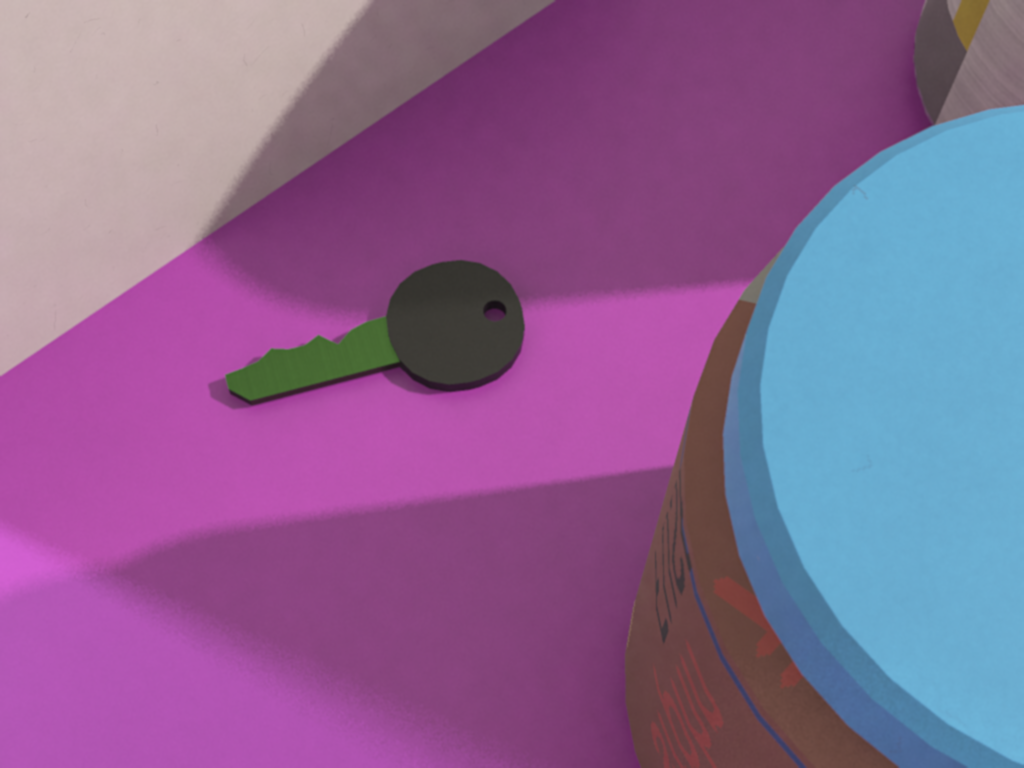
Question: Report the depth value at the key @ (408, 338).
a) 465 mm
b) 290 mm
Answer: b

Question: Please tell me the depth of the spot at pixel (936, 95) as seen from the camera.
a) 544 mm
b) 303 mm
Answer: b

Question: distance from camera to the spot at pixel (463, 61)?
a) 316 mm
b) 456 mm
Answer: a

Question: Report the depth value at the spot at pixel (664, 462).
a) 285 mm
b) 197 mm
Answer: a

Question: Guess how far the spot at pixel (1006, 97) is from the lens.
a) 134 mm
b) 598 mm
c) 283 mm
Answer: c

Question: Which one is less deep in the scene, the spot at pixel (98, 40) or the spot at pixel (679, 492)?
a) the spot at pixel (679, 492)
b) the spot at pixel (98, 40)
Answer: a

